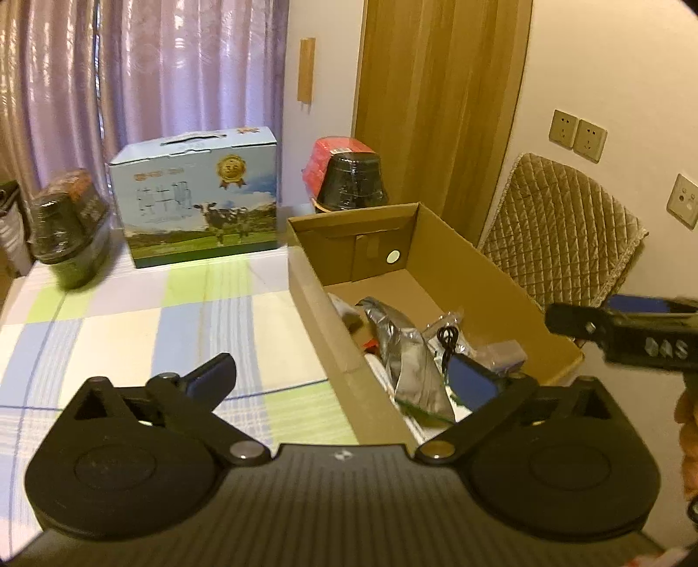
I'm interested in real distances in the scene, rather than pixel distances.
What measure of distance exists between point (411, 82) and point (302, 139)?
0.518 meters

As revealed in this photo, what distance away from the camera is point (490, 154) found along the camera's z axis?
0.841 metres

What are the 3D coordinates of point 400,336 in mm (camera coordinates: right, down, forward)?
(59, 60, 327)

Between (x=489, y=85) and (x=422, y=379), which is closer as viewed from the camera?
(x=422, y=379)

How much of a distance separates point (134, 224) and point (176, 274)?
11.5 cm

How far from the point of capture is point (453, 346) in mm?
388

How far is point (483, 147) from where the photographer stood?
81.7 centimetres

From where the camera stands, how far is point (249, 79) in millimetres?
1146

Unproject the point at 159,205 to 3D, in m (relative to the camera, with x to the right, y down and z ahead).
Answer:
(-0.295, -0.115, 0.455)

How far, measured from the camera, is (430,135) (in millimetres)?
739

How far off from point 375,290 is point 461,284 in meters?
0.142

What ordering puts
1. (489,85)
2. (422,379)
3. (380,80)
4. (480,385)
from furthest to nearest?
(489,85), (380,80), (422,379), (480,385)

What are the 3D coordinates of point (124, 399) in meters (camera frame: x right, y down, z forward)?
(-0.063, 0.035, 0.073)

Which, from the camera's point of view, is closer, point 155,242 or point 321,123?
point 155,242

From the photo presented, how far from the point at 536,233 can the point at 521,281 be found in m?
0.141

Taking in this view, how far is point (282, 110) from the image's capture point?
129.1 centimetres

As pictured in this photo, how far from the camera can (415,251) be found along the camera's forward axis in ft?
1.743

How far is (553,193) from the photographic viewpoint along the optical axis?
0.674 meters

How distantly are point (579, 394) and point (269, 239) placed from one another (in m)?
0.547

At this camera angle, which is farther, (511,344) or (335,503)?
(511,344)

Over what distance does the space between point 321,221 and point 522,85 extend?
30.54 inches

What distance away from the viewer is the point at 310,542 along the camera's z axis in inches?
1.48

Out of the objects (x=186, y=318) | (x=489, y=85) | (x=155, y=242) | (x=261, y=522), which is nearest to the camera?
(x=261, y=522)
